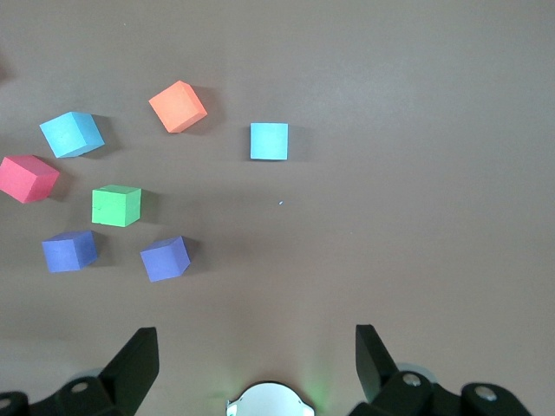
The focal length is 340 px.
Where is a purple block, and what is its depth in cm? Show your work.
Location: (166, 260)
Edge pixels: (145, 266), (186, 252)
Apparent span = √((186 - 145)² + (266 - 252)²) = 43 px
True span ≈ 7.6 cm
Distance = focal length · true span / apparent span = 340 · 7.6 / 43 = 60.1 cm
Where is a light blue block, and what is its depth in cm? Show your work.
Location: (72, 133)
Edge pixels: (49, 144), (94, 125)
Apparent span = √((94 - 49)² + (144 - 125)²) = 49 px
True span ≈ 8.0 cm
Distance = focal length · true span / apparent span = 340 · 8.0 / 49 = 55.5 cm
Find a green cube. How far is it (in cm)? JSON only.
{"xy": [116, 204], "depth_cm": 57.9}
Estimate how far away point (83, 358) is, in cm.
72.3
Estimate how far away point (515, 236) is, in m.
0.627
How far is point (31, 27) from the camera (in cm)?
57.9
